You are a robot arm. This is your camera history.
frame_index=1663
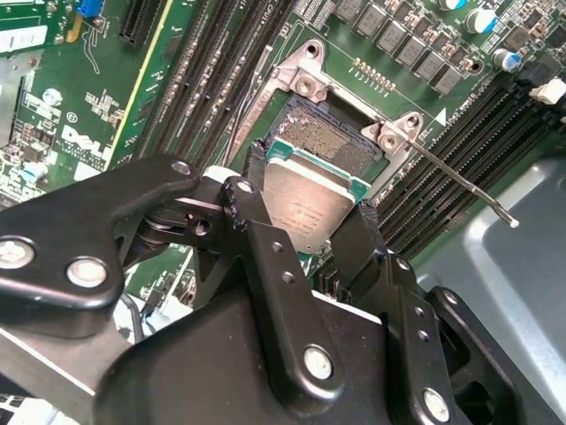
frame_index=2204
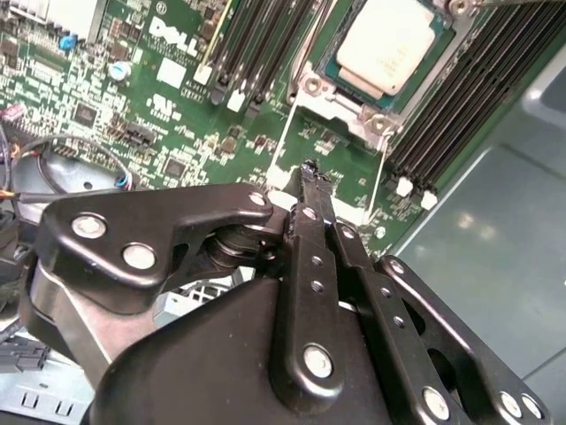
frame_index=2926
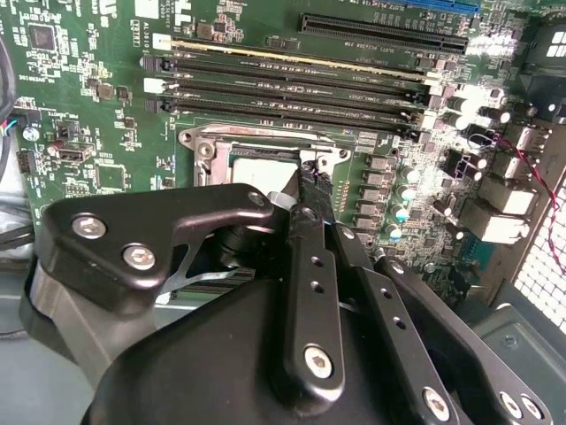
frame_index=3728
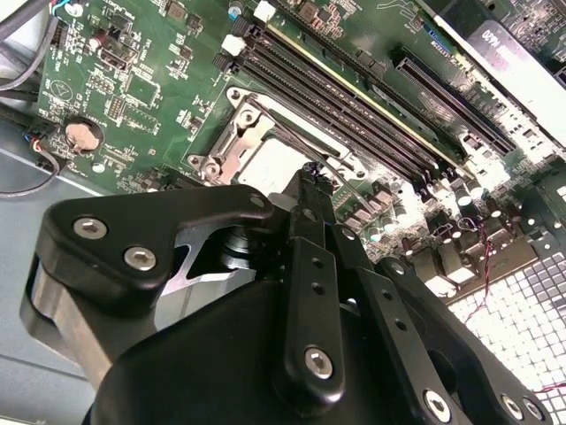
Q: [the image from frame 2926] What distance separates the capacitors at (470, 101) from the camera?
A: The camera is 20.0 cm from the capacitors at (470, 101).
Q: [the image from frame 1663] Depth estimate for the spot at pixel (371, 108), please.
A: It's 15.9 cm away.
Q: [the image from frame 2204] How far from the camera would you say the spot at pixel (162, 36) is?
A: 18.4 cm, roughly.
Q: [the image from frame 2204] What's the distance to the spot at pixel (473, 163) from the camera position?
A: About 22.2 cm.
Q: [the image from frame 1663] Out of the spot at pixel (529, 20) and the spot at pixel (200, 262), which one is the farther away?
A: The spot at pixel (529, 20) sits farther back.
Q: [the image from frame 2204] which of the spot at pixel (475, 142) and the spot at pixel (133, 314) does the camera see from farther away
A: I think the spot at pixel (475, 142).
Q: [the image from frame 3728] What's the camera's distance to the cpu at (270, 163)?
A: About 21.9 cm from the camera.
